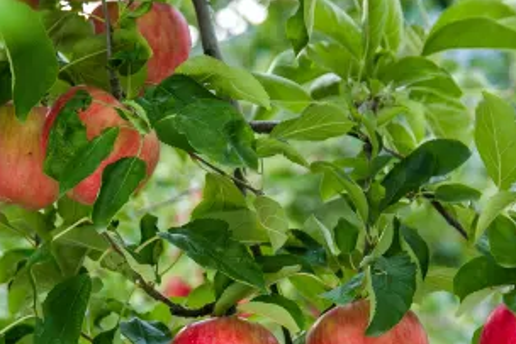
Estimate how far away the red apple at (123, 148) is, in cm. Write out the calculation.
Edge pixels: (90, 87), (90, 204)
Actual span ≈ 9.8 cm
Apparent span = 204 - 87 = 117 px
Focal length ≈ 1140 px
Depth = focal length × actual span / apparent span = 1140 × 9.8 / 117 = 95.5 cm
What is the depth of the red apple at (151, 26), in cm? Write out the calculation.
Edge pixels: (98, 6), (168, 77)
Actual span ≈ 9.5 cm
Apparent span = √((168 - 98)² + (77 - 6)²) = 100 px
Depth = focal length × actual span / apparent span = 1140 × 9.5 / 100 = 108.3 cm
